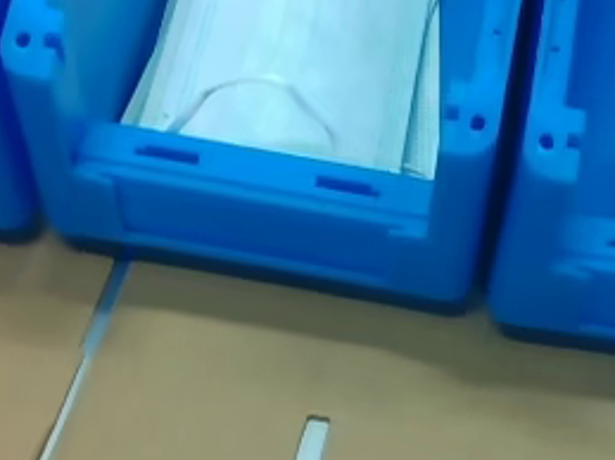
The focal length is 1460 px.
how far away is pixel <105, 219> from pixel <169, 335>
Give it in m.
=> About 0.045 meters.
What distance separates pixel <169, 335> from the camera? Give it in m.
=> About 0.508 meters.
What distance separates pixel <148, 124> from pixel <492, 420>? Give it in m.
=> About 0.164 meters.
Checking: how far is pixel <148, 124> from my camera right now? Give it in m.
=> About 0.535 meters.
